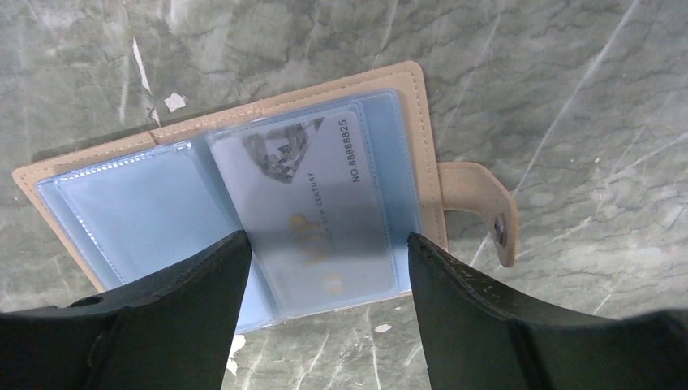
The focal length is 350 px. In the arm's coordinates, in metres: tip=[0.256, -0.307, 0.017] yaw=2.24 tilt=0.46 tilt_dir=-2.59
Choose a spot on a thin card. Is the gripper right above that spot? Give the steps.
Thin card: pixel (292, 162)
Going straight down, the gripper lands at: (328, 235)
Gap right in the image ≈ -0.013 m
Gap up in the image ≈ 0.033 m
Image right, in the arm's axes = (cos(yaw), sin(yaw)) = (cos(2.24), sin(2.24)) = (-0.620, 0.784)
Image up, in the arm's axes = (-sin(yaw), cos(yaw)) = (-0.784, -0.620)
Move = gap right × image right + gap up × image up = -0.013 × (-0.620, 0.784) + 0.033 × (-0.784, -0.620) = (-0.018, -0.031) m
Goal = tip + move = (0.256, -0.307) + (-0.018, -0.031) = (0.238, -0.338) m
Distance to move = √((-0.018)² + (-0.031)²) = 0.036 m
Lined up (within 0.02 m)? 0.036 ≥ 0.02, so no
